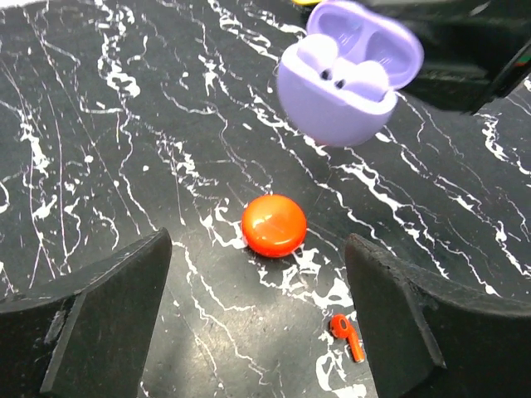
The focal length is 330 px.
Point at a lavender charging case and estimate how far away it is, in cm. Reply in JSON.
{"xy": [342, 75], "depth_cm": 12.0}
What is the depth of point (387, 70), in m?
0.127
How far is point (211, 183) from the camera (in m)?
0.275
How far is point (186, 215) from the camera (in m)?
0.256
